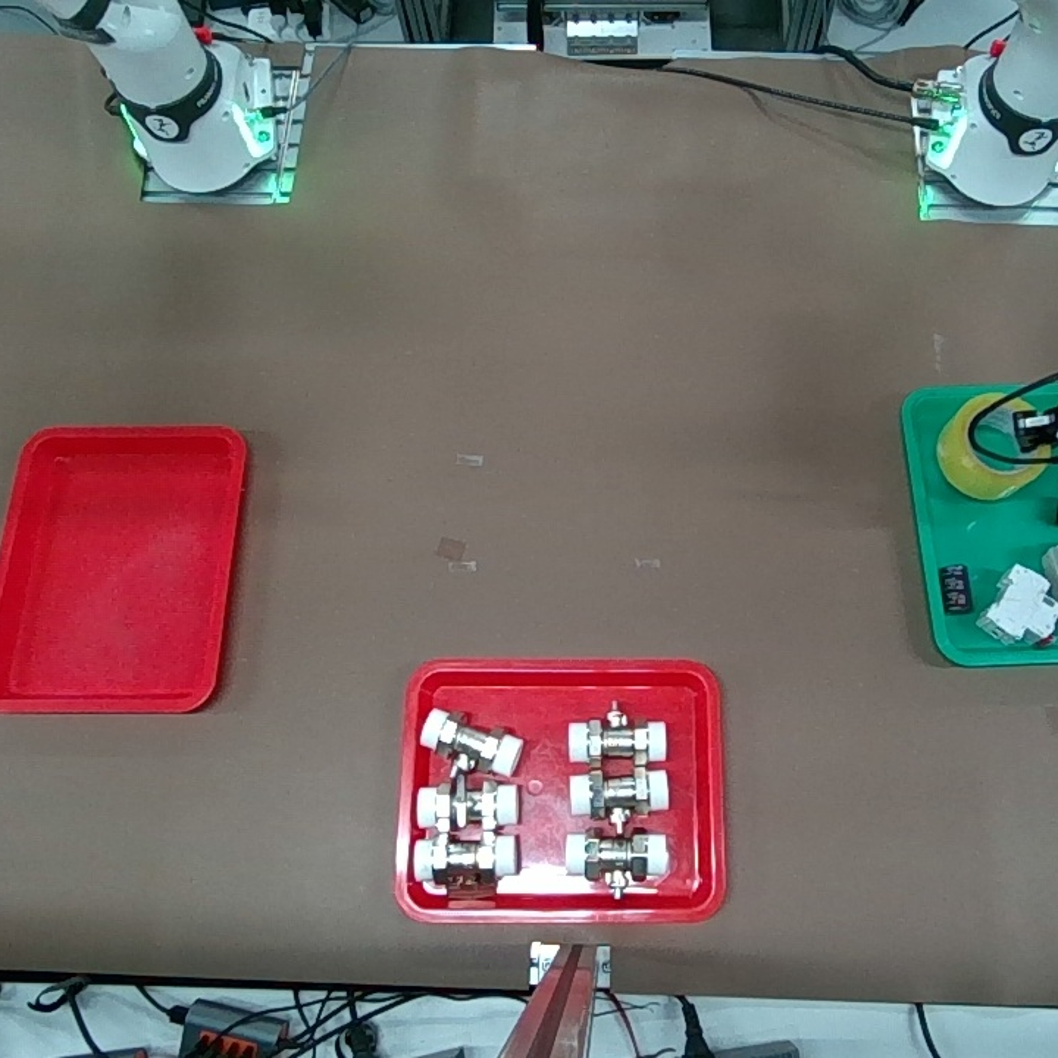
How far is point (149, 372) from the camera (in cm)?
118.8
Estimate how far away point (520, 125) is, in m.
1.291
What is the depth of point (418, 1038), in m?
0.954
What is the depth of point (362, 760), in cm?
103.3
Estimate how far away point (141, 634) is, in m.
1.077
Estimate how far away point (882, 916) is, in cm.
98.3
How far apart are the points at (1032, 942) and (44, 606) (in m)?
1.124
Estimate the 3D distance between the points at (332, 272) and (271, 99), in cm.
28.4
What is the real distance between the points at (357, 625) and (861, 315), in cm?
72.4
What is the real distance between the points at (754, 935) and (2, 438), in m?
1.037
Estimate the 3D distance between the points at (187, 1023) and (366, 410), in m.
0.682
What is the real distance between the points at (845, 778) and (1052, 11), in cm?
82.1
